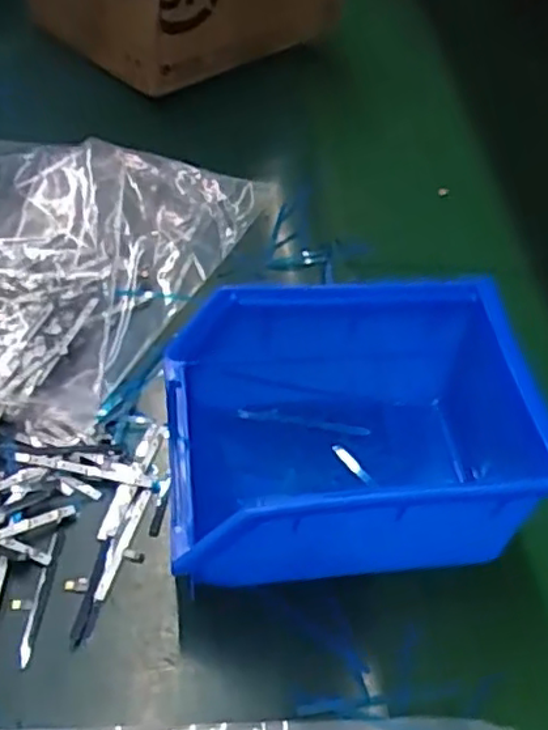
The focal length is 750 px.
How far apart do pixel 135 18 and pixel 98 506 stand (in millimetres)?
345

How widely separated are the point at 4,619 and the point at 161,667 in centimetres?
6.3

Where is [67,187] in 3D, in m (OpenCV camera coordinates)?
(-0.114, -0.098, 0.425)

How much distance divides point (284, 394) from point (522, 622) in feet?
1.11

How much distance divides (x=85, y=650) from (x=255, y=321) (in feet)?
0.47

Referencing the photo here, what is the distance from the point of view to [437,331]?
0.33 m

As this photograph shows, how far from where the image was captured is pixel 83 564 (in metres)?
0.30

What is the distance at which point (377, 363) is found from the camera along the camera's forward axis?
1.113 ft

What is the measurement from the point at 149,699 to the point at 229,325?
14.7 centimetres

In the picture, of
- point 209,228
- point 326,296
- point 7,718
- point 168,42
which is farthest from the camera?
point 168,42

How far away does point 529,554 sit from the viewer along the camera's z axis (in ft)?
1.84

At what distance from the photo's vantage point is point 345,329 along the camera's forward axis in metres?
0.32

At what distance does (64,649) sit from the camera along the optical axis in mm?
276

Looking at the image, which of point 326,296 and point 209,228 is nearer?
point 326,296

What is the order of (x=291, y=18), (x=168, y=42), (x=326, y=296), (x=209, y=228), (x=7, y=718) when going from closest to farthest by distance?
(x=7, y=718) → (x=326, y=296) → (x=209, y=228) → (x=168, y=42) → (x=291, y=18)

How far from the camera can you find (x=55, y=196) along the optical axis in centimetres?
42.4

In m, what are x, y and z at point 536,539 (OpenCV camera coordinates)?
(0.201, 0.133, 0.560)

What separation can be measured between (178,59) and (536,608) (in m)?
0.48

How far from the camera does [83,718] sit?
0.26 m

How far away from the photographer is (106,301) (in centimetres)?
38.6

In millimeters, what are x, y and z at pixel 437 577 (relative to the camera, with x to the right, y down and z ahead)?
(129, 167, 579)

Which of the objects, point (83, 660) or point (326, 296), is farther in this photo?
point (326, 296)

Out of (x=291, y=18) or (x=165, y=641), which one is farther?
(x=291, y=18)
